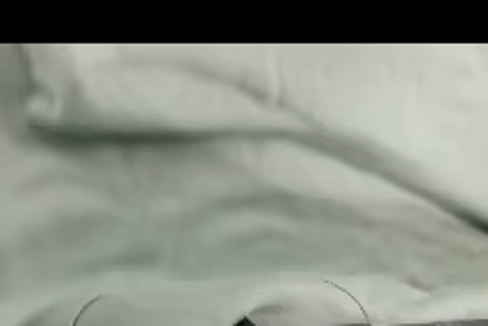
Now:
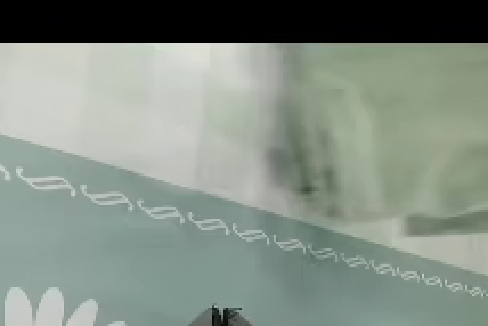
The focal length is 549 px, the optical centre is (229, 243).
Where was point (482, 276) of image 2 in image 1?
out of view
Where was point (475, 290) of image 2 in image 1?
out of view
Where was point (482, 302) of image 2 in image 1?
out of view
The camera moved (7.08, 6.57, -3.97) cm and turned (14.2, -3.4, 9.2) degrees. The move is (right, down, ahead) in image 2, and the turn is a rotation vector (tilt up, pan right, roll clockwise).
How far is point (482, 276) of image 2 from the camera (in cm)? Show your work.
Match in image 1: out of view, so can't triangulate
Depth by eye ≈ 53.1 cm
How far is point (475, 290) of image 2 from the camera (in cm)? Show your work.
Match in image 1: out of view, so can't triangulate
Depth by eye ≈ 52.2 cm
